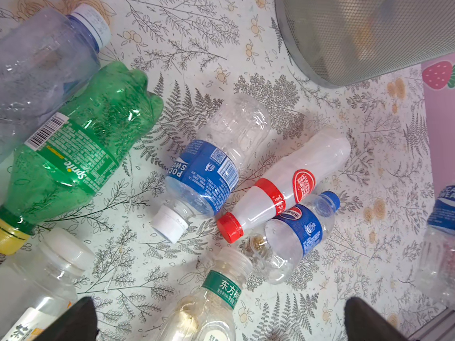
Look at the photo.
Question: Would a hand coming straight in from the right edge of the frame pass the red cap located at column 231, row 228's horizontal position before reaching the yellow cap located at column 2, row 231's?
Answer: Yes

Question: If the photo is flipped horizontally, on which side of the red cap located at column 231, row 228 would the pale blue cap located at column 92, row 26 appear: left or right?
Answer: Right

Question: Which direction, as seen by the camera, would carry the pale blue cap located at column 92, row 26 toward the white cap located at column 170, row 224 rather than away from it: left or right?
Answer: Right

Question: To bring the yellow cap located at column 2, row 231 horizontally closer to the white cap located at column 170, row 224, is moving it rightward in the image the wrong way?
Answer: No

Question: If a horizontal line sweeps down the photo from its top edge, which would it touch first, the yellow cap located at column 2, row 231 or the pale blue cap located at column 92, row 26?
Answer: The pale blue cap

